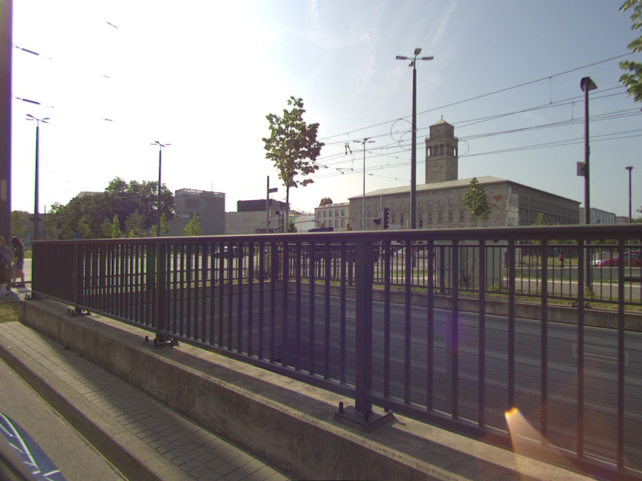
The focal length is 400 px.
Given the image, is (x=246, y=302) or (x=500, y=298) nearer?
(x=500, y=298)

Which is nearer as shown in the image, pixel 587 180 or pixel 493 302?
pixel 493 302

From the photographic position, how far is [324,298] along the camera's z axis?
10018 mm

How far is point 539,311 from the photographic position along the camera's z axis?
6616mm

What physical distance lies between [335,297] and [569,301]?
5006 mm

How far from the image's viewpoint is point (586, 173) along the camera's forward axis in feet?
27.3

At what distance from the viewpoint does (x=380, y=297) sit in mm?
8924

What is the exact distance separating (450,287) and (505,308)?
8.72 feet

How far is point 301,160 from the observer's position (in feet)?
41.8

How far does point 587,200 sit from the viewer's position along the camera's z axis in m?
8.29

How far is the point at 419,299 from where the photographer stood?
820 cm

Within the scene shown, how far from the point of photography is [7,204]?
40.9ft

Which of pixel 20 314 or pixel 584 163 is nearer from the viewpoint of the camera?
pixel 20 314

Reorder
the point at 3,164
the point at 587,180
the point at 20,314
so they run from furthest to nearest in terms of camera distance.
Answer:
the point at 3,164
the point at 587,180
the point at 20,314

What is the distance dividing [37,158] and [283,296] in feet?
144

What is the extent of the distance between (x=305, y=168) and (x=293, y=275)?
3432 mm

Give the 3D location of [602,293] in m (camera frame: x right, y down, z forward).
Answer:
(5.96, 1.09, 8.24)

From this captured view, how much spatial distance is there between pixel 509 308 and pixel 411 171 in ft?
71.2

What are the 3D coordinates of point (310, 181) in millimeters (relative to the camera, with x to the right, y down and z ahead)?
(-312, -1847, 12873)

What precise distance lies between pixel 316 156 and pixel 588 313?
866 centimetres

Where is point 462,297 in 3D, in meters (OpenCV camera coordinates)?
(2.71, 1.07, 7.56)

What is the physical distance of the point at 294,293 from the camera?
10764 millimetres

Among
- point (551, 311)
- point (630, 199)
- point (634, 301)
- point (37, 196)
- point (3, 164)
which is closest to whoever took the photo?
point (634, 301)
